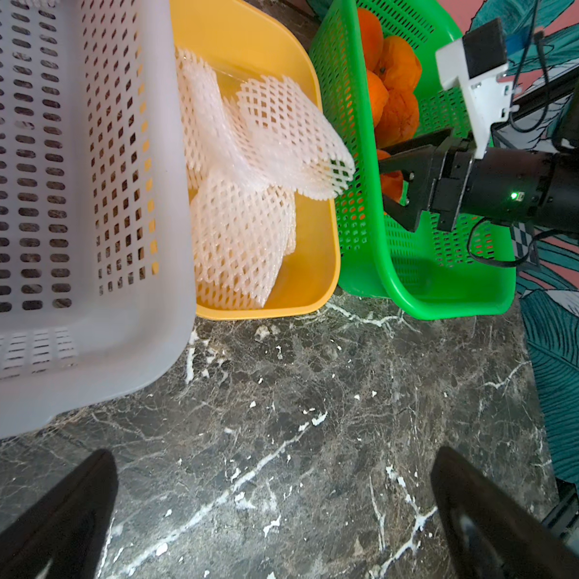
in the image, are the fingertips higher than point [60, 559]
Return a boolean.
True.
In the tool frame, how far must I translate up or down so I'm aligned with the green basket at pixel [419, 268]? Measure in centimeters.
It's 10.3 centimeters down.
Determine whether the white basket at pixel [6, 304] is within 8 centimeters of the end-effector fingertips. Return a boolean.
false
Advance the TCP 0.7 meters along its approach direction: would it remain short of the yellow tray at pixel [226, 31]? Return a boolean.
false
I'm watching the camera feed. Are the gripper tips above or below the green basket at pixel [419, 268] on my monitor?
In the photo, the gripper tips are below the green basket at pixel [419, 268].
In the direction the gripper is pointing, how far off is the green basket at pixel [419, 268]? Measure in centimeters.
Close to 35.1 centimeters.
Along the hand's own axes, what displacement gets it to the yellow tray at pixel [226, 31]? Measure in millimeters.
Move 39 millimeters left, 142 millimeters up and 285 millimeters forward.
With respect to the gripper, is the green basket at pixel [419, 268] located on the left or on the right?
Should be right.
